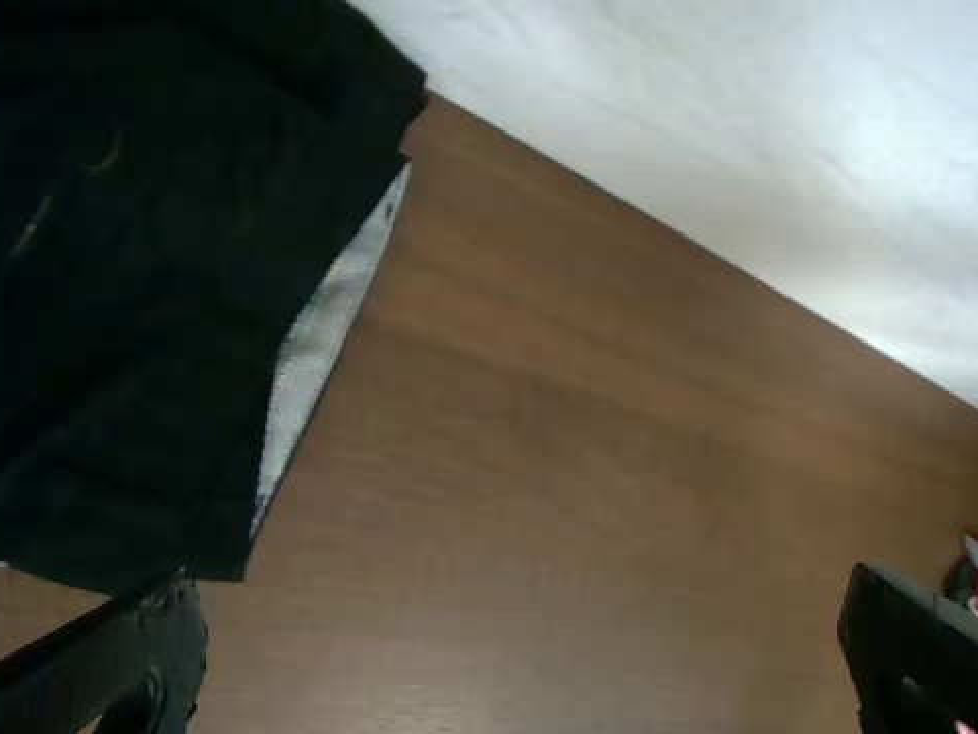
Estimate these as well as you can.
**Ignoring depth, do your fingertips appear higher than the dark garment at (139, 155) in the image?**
no

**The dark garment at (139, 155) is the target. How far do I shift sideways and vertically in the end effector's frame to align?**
left 17.0 centimetres, up 2.9 centimetres

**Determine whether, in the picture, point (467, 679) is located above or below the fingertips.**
below

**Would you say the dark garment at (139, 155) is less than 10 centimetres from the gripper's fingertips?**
no

